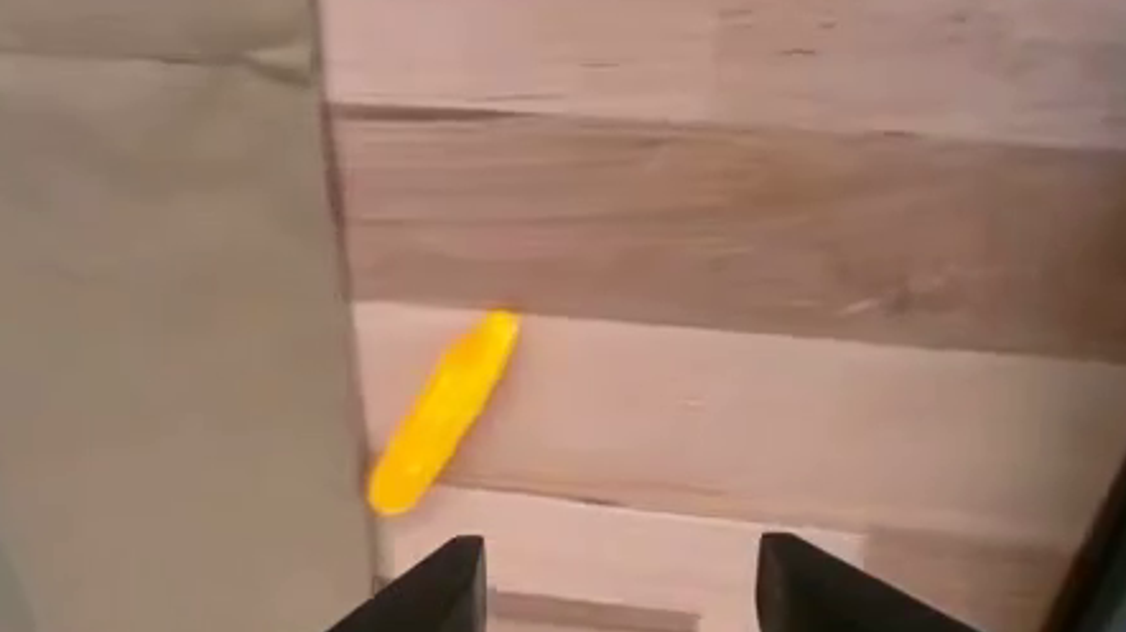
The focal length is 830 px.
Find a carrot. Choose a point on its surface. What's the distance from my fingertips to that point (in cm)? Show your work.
Where the fingertips would meet: pixel (629, 569), depth ~ 10.9 cm
Carrot: pixel (441, 414), depth ~ 19.7 cm
Ahead = object depth - fingertip depth = 19.7 - 10.9 = 8.8 cm
Right of the fingertips ~ -3.6 cm
Down from the fingertips ~ -2.2 cm
Distance = sqrt(ahead**2 + right**2 + down**2) = sqrt(8.8**2 + (-3.6)**2 + (-2.2)**2) = 9.8 cm
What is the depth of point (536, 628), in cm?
25.0
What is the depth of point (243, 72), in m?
0.168
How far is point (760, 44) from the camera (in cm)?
15.4
